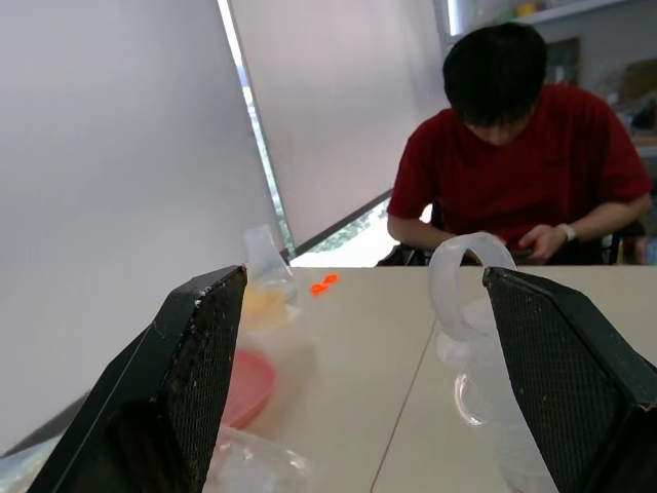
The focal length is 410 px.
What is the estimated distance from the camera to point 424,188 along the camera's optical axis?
1.080m

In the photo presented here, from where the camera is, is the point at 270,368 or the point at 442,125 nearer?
the point at 270,368

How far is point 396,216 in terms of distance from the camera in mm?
1152

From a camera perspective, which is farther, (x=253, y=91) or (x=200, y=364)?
(x=253, y=91)

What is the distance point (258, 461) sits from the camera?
34.6cm

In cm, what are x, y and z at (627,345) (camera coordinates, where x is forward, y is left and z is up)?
(6.5, -5.0, -1.6)

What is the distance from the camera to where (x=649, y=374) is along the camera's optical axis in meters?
0.060

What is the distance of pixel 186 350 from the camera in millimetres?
66

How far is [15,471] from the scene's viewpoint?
0.368 metres

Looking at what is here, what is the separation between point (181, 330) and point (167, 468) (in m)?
0.021

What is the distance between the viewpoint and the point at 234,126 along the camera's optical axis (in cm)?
97.3

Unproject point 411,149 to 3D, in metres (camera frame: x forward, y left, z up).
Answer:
(1.056, -0.221, 0.258)

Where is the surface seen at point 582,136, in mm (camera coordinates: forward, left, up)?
(876, -564, 247)

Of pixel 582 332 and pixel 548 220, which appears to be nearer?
pixel 582 332

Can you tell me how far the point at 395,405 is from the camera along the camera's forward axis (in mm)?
426

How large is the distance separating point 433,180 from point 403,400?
0.746 metres

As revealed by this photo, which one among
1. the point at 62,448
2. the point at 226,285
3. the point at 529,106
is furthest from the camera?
the point at 529,106

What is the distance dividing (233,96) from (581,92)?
0.795m

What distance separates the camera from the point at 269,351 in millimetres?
503

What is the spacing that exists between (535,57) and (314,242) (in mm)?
743

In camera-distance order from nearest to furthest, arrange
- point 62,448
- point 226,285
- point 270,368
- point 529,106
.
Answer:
point 62,448, point 226,285, point 270,368, point 529,106

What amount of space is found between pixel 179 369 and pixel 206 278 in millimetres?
29

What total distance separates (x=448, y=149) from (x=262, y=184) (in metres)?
0.479
